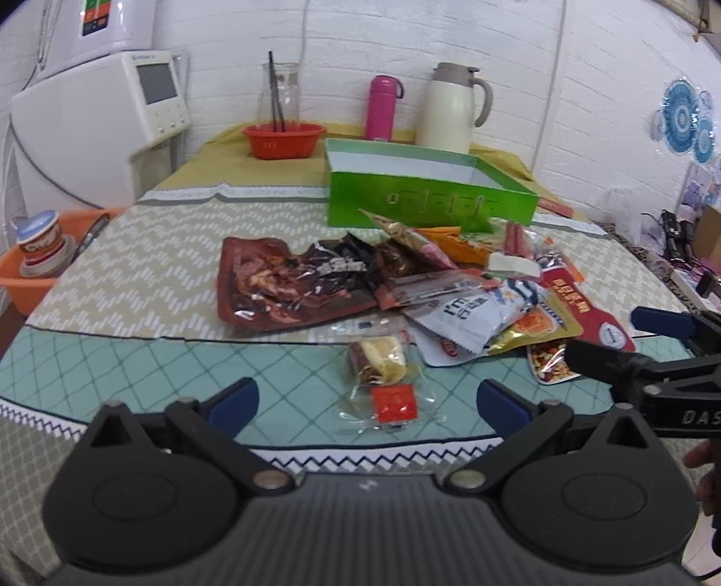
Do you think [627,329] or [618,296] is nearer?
[627,329]

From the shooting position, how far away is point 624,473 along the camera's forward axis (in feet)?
0.160

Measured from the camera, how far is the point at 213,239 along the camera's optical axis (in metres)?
0.342

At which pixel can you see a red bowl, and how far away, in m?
(284, 140), 0.596 m

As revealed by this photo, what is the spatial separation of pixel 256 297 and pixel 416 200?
0.230m

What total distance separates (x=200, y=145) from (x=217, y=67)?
214mm

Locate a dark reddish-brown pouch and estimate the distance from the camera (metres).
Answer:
(275,284), 0.260 metres

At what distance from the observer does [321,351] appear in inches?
9.16

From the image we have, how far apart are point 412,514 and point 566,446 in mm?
59

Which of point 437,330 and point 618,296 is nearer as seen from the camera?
point 437,330

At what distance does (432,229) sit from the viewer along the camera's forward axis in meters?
0.402

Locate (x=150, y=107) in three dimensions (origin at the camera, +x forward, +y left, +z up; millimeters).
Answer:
(483, 444, 386)

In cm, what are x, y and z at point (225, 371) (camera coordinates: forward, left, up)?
(20.6, 9.7, -4.8)

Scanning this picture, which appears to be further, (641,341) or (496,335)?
(641,341)

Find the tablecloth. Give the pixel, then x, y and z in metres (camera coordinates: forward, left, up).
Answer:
(148, 271), at (0.282, 0.223, 0.029)

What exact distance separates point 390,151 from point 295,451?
50.7 centimetres

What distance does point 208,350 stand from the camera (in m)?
0.218

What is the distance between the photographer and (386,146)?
0.533 meters

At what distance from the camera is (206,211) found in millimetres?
396

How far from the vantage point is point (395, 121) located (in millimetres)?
762
